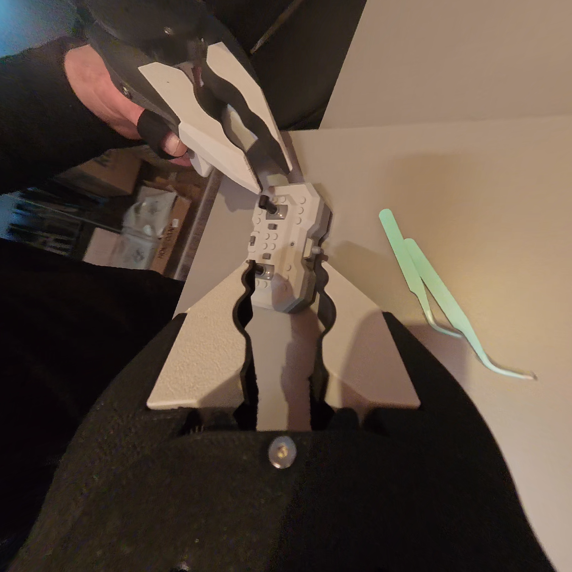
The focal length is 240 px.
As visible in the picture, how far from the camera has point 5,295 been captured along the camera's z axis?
9.14 inches

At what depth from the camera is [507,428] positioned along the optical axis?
0.13 meters

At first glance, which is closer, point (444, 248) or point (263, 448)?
point (263, 448)

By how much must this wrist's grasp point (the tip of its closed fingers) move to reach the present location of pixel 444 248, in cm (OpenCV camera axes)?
(10.3, -1.0, 0.5)

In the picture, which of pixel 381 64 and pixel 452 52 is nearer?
pixel 452 52

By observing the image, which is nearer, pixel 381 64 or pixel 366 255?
pixel 366 255

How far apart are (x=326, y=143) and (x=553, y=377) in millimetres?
226

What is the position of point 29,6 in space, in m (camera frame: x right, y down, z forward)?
(-1.507, -1.642, 1.411)

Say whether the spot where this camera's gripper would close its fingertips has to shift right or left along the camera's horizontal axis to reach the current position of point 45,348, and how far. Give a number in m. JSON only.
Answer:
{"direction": "left", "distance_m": 0.238}

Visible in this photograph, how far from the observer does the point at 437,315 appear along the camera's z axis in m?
0.15

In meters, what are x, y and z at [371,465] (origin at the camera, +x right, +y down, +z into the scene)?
(0.017, 0.036, 0.048)

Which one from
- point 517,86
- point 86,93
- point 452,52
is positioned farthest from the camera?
point 452,52

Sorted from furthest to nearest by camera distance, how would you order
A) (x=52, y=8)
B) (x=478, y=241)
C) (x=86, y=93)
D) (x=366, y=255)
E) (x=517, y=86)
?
(x=52, y=8) > (x=517, y=86) > (x=86, y=93) > (x=366, y=255) > (x=478, y=241)

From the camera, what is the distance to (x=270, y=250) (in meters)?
0.19

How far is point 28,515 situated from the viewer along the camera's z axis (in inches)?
8.58

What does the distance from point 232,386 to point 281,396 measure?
5.91 inches

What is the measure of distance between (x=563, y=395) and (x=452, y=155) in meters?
0.15

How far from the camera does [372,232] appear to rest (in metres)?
0.18

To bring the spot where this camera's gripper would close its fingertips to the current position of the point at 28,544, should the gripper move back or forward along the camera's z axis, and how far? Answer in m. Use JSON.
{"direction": "back", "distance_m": 0.112}

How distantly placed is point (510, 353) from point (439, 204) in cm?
9.9

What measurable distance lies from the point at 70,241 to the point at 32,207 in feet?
1.83

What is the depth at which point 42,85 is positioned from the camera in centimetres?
21.9

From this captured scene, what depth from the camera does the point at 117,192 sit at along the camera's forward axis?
2.27m

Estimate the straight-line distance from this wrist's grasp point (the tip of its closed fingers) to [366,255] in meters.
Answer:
0.07

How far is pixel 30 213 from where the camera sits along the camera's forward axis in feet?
8.25

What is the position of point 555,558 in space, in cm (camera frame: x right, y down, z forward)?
(12.6, 12.8, 11.2)

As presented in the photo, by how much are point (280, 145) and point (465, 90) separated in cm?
27.7
